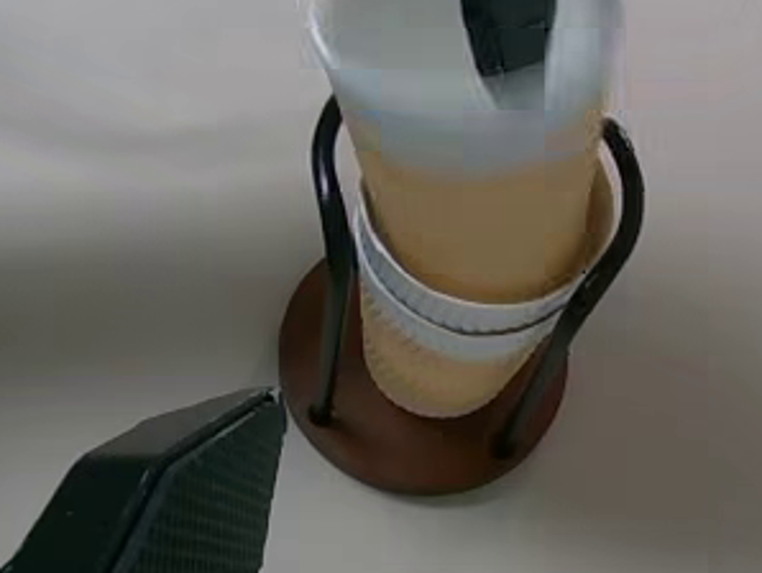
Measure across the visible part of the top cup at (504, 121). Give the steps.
True size ≈ 5.9 cm
Edge pixels: (340, 103), (596, 132)
Apparent size = √((596 - 340)² + (132 - 103)²) = 258 px
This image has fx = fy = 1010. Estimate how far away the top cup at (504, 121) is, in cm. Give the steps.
Distance from the camera = focal length · true size / apparent size = 1010 · 5.9 / 258 = 23.1 cm
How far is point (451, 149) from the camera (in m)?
0.223
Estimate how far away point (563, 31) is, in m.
0.222
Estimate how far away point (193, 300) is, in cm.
35.6
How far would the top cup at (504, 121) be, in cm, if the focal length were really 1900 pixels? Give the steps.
Distance from the camera = focal length · true size / apparent size = 1900 · 5.9 / 258 = 43.4 cm
